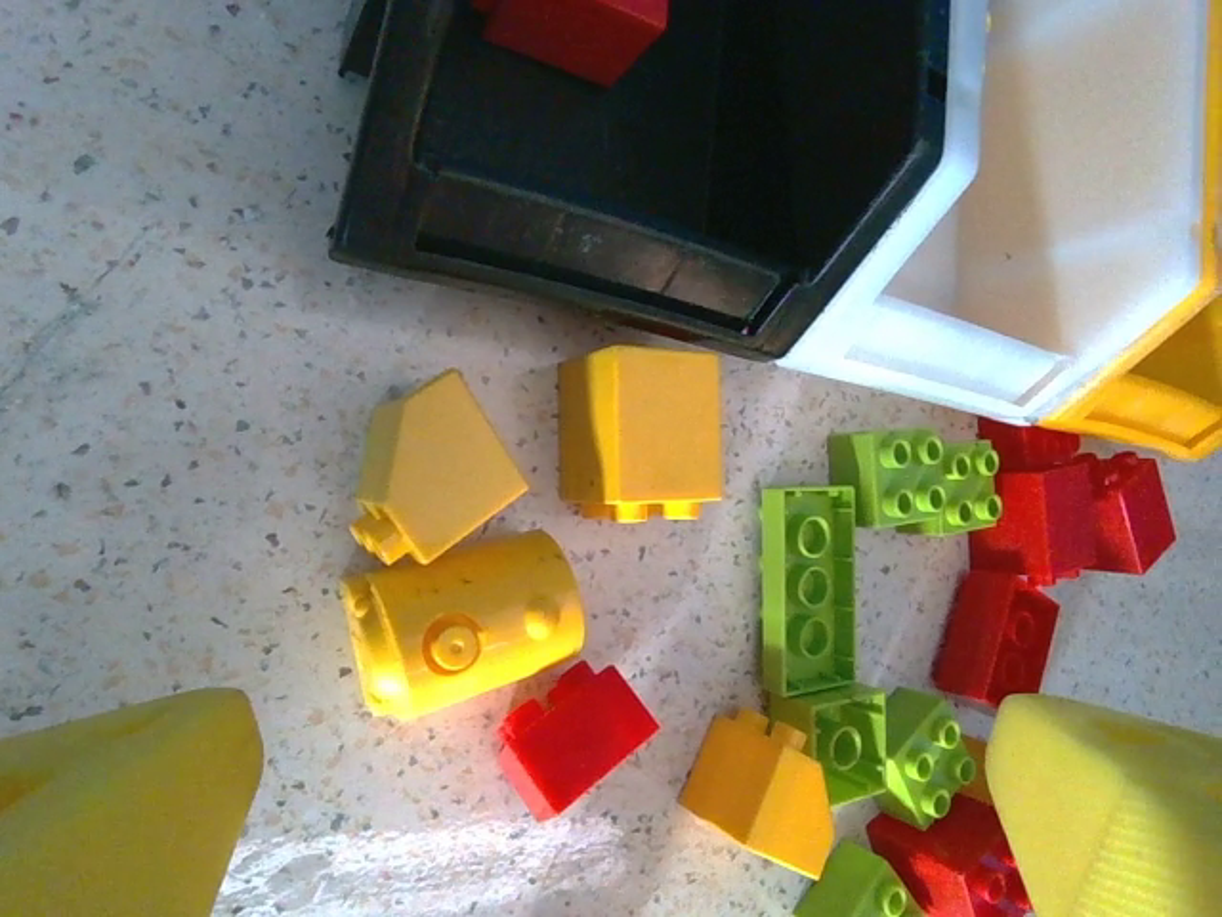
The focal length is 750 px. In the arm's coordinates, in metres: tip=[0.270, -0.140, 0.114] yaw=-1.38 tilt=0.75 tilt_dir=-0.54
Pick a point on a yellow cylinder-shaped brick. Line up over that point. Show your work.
Yellow cylinder-shaped brick: pixel (459, 623)
Spot straight below the gripper: (441, 637)
Gap right in the picture ≈ 0.005 m
Gap up in the picture ≈ 0.002 m
Picture right, in the arm's axes = (cos(yaw), sin(yaw)) = (cos(-1.38), sin(-1.38)) = (0.190, -0.982)
Picture up, in the arm's axes = (-sin(yaw), cos(yaw)) = (0.982, 0.190)
Move = gap right × picture right + gap up × picture up = 0.005 × (0.190, -0.982) + 0.002 × (0.982, 0.190) = (0.003, -0.005) m
Goal = tip + move = (0.270, -0.140) + (0.003, -0.005) = (0.273, -0.145) m
Distance to move = √(0.003² + (-0.005)²) = 0.006 m
Lined up to begin with (within 0.02 m)? 0.006 < 0.02, so yes
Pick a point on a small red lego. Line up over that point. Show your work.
Small red lego: pixel (577, 736)
Spot straight below the gripper: (441, 637)
Gap right in the picture ≈ 0.034 m
Gap up in the picture ≈ -0.026 m
Picture right, in the arm's axes = (cos(yaw), sin(yaw)) = (cos(-1.38), sin(-1.38)) = (0.190, -0.982)
Picture up, in the arm's axes = (-sin(yaw), cos(yaw)) = (0.982, 0.190)
Move = gap right × picture right + gap up × picture up = 0.034 × (0.190, -0.982) + (-0.026) × (0.982, 0.190) = (-0.019, -0.038) m
Goal = tip + move = (0.270, -0.140) + (-0.019, -0.038) = (0.251, -0.178) m
Distance to move = √((-0.019)² + (-0.038)²) = 0.042 m
Lined up to begin with (within 0.02 m)? 0.042 ≥ 0.02, so no
